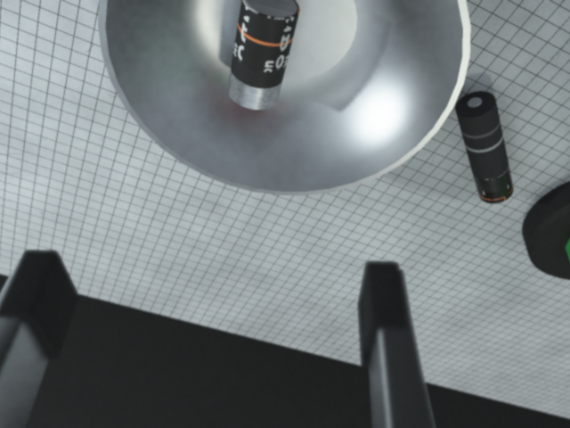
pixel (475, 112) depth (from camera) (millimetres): 279
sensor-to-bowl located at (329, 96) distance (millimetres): 291
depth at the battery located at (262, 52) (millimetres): 247
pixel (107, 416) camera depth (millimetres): 614
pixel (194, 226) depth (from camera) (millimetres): 387
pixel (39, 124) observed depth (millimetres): 327
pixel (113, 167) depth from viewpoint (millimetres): 349
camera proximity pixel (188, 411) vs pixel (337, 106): pixel (337, 106)
